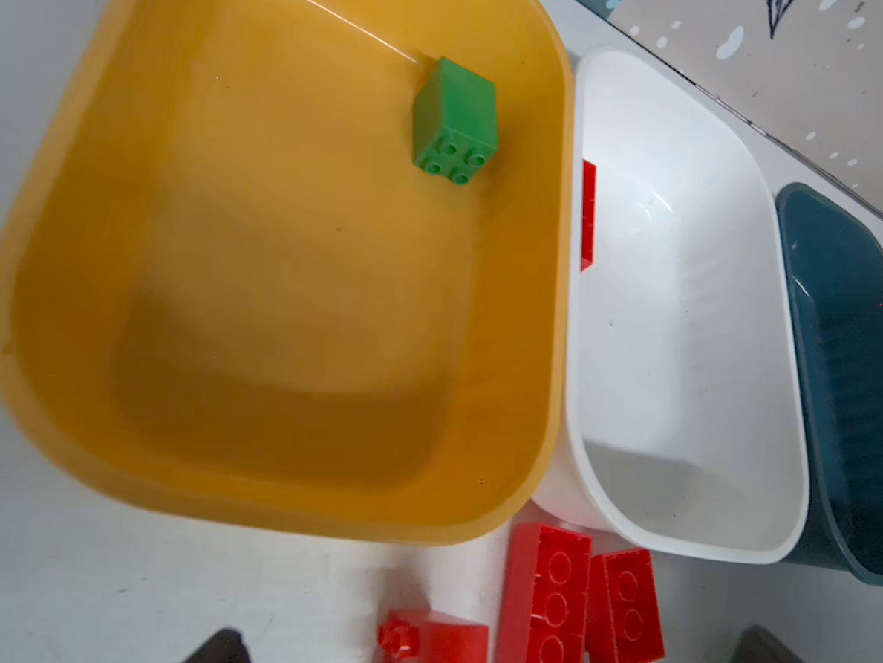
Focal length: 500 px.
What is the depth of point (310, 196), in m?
0.225
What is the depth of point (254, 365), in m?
0.196
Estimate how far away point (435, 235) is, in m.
0.254
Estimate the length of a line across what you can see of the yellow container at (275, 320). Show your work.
Real size: about 17.3 cm
Edges: (13, 207), (569, 244)
Size in the image = sqrt((569 - 13)^2 + (244 - 207)^2) = 557 px
